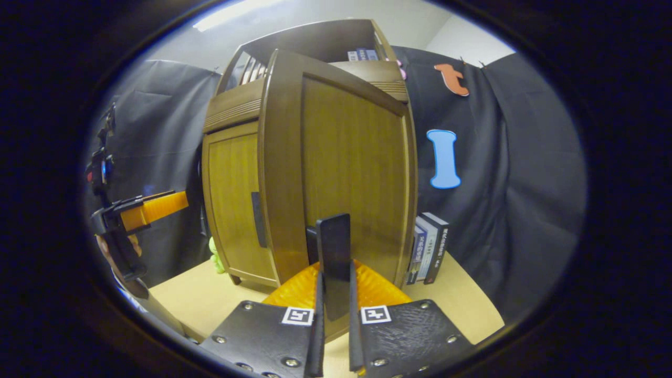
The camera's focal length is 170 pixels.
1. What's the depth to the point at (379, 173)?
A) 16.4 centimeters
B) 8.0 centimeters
A
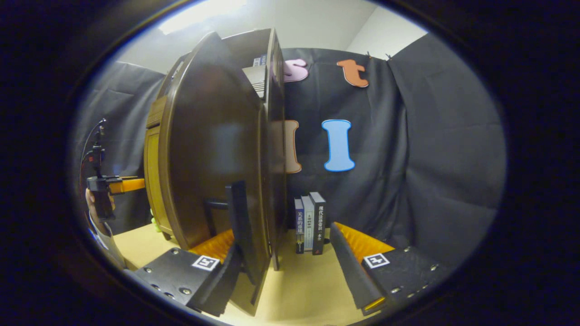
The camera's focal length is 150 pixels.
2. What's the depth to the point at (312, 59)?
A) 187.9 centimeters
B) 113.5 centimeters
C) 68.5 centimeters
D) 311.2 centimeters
C
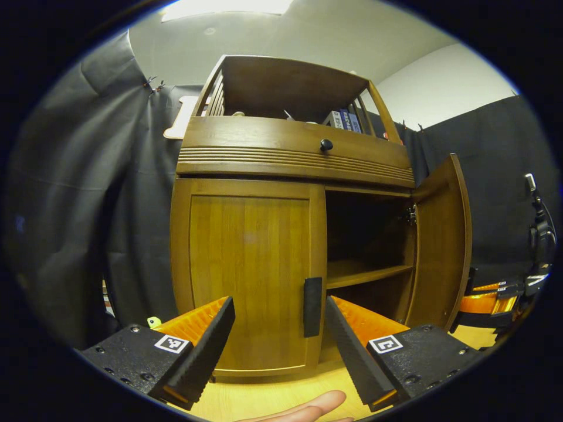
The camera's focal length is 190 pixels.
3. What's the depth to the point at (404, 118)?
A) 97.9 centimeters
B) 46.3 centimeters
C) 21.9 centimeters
A
